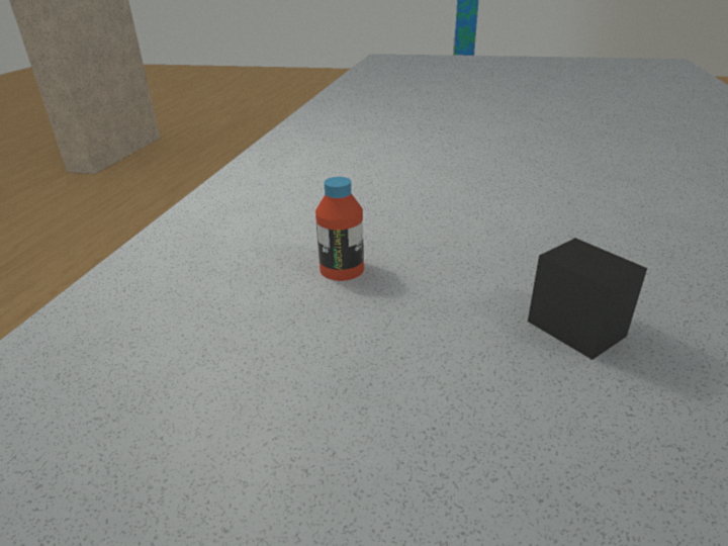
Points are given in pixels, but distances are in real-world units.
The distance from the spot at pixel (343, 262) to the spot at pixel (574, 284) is 24.8 centimetres.
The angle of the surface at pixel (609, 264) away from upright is 90 degrees.
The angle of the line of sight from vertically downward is 58 degrees.
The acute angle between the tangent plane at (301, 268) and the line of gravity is 90 degrees.
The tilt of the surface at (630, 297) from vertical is 0 degrees.
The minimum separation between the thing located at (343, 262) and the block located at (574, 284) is 19.6 centimetres.
